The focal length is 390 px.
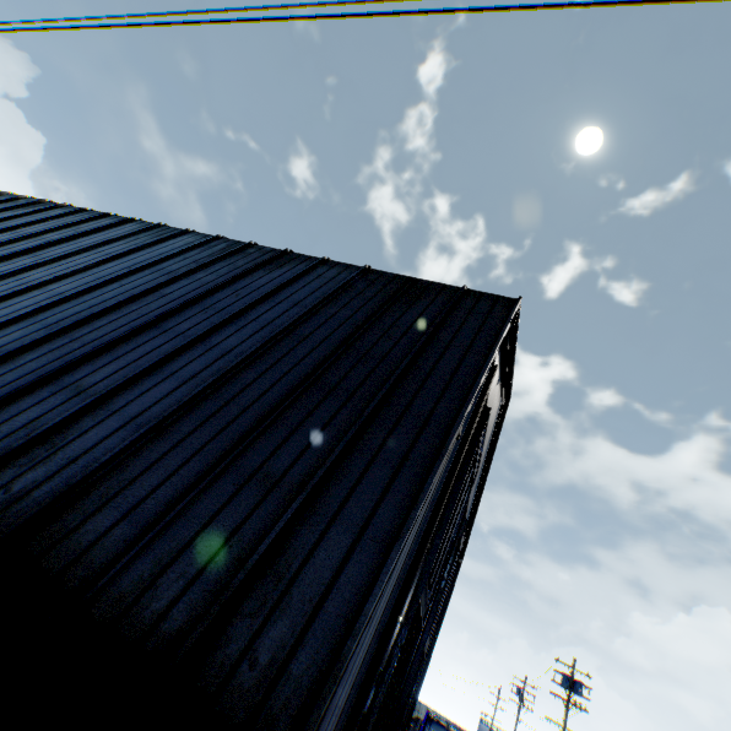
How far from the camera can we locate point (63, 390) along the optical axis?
7284 millimetres

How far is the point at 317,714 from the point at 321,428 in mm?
3614

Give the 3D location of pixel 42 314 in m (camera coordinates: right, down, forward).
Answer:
(-7.65, -1.20, 9.57)

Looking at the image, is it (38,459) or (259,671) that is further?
(38,459)

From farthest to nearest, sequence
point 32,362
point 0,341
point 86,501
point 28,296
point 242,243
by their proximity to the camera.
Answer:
point 242,243, point 28,296, point 0,341, point 32,362, point 86,501

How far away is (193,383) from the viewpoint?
7390mm

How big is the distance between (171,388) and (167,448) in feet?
5.04

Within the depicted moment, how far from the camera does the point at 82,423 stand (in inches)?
259

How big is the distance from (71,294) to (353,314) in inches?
283

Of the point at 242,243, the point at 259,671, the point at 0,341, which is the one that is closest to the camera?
the point at 259,671

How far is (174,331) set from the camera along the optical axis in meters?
8.86

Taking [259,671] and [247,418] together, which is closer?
[259,671]

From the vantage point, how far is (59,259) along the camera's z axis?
40.3ft

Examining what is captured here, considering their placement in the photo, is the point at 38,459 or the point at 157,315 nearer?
the point at 38,459

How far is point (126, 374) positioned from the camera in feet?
25.0

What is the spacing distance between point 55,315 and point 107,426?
4813mm

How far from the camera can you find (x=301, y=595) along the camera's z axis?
14.2ft

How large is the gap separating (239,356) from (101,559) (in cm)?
421

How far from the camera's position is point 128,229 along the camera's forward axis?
14.5m

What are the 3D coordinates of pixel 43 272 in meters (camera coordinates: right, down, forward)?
(-9.17, -2.64, 11.54)

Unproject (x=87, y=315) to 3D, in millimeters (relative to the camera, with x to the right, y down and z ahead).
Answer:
(-6374, -1137, 9249)

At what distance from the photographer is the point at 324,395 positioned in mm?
7043

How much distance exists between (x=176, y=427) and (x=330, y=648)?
417cm
